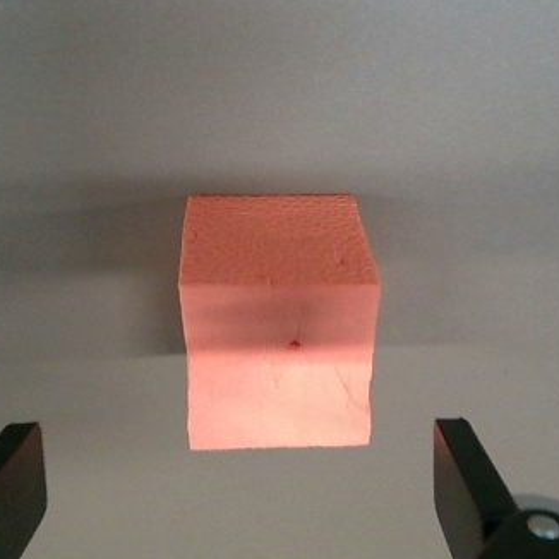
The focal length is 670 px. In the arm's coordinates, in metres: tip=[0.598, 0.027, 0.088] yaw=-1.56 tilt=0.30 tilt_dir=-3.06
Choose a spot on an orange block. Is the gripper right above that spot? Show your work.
Orange block: pixel (282, 287)
Spot straight below the gripper: (242, 349)
Error right in the picture ≈ 0.011 m
Error up in the picture ≈ 0.020 m
Picture right, in the arm's axes = (cos(yaw), sin(yaw)) = (cos(-1.56), sin(-1.56)) = (0.011, -1.000)
Picture up, in the arm's axes = (-sin(yaw), cos(yaw)) = (1.000, 0.011)
Move = error right × picture right + error up × picture up = 0.011 × (0.011, -1.000) + 0.020 × (1.000, 0.011) = (0.020, -0.011) m
Goal = tip + move = (0.598, 0.027) + (0.020, -0.011) = (0.618, 0.016) m
Length of the move = √(0.020² + (-0.011)²) = 0.023 m
Lined up (within 0.02 m)? 0.023 ≥ 0.02, so no
